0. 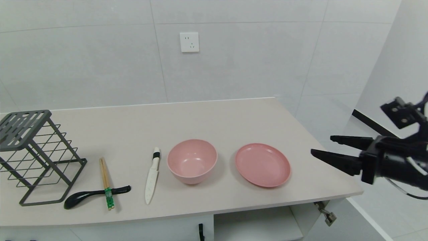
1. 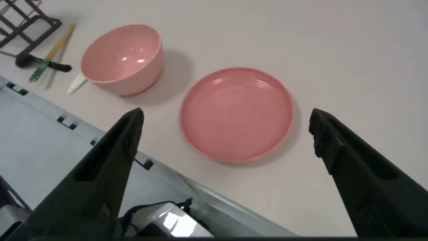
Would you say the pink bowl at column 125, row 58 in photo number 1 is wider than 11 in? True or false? False.
